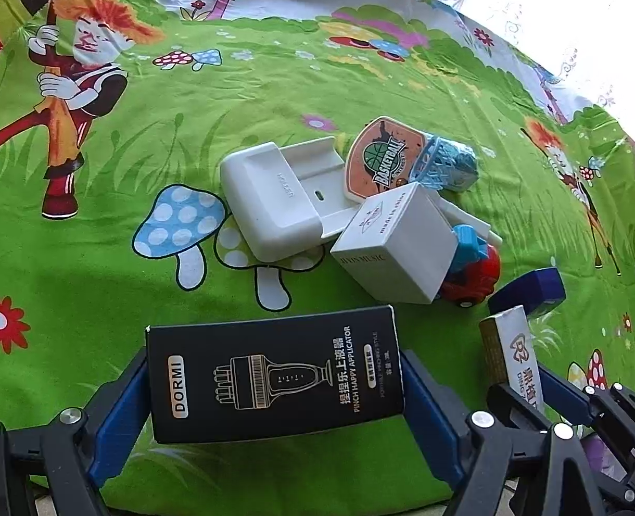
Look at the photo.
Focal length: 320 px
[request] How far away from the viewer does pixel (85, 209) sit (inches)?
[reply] 5.9 in
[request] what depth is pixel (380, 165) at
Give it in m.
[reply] 0.193 m
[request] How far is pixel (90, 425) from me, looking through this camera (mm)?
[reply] 57 mm
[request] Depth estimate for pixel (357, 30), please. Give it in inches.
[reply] 13.8 in
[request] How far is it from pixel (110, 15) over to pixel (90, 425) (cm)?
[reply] 35.7 cm
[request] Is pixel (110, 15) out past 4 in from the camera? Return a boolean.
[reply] true
